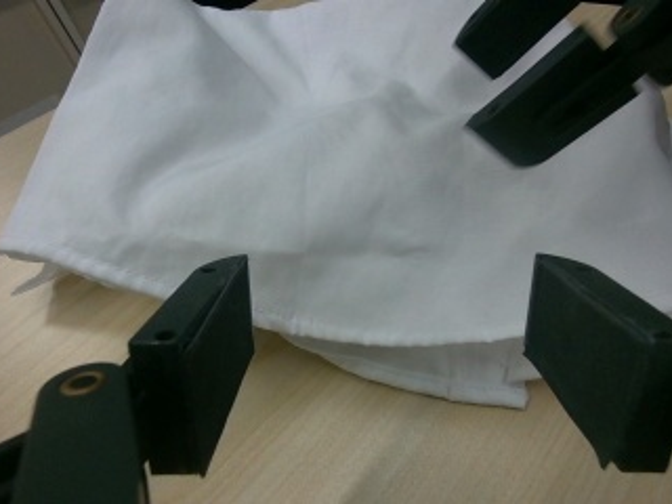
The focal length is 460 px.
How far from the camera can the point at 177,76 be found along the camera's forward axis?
191 millimetres

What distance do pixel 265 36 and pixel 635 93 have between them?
0.189 metres

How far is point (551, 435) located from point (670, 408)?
8.4 cm

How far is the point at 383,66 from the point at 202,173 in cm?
11.3

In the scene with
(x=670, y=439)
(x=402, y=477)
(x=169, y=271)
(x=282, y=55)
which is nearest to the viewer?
(x=670, y=439)

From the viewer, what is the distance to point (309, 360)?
0.177 m

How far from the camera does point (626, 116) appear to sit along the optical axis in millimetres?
160

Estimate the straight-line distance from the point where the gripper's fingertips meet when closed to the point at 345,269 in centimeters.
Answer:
4.4

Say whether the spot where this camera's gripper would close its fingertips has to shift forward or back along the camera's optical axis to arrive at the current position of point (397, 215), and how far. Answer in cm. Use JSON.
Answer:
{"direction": "forward", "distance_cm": 4.5}

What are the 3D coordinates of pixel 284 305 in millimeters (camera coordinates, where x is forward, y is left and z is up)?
(153, 17, -18)

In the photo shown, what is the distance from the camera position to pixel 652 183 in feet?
0.505

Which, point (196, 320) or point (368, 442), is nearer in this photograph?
point (196, 320)

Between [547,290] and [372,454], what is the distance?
8.8cm

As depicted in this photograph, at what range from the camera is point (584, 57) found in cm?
11.0

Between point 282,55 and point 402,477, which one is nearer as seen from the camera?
point 402,477

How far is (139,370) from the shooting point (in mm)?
65

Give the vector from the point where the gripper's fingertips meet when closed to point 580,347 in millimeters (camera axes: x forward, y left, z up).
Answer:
(-33, -30, -10)

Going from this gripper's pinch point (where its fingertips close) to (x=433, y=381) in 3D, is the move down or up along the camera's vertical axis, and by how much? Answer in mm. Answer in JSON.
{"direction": "down", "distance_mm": 37}

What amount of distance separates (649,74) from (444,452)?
0.122 metres

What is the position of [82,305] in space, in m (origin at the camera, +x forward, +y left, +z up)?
(0.223, 0.122, -0.026)

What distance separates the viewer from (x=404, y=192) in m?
0.160

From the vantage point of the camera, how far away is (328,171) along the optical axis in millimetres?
160

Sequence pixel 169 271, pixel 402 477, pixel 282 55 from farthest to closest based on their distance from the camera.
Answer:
1. pixel 282 55
2. pixel 169 271
3. pixel 402 477

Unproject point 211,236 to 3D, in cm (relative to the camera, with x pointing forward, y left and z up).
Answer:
(15.4, 4.2, 0.5)

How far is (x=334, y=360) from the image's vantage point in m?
0.167

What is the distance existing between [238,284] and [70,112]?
15.4 centimetres

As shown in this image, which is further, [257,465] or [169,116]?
[169,116]
